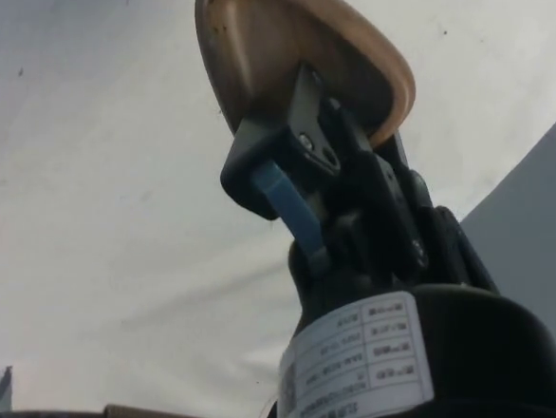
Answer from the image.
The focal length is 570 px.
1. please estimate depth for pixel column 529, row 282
108 centimeters
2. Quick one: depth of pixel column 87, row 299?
49 centimeters
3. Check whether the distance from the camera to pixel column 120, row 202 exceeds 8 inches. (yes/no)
yes
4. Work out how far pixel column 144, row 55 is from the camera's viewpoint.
35 centimeters
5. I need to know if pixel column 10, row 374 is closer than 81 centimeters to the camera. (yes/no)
yes
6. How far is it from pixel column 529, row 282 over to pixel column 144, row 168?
89 centimeters
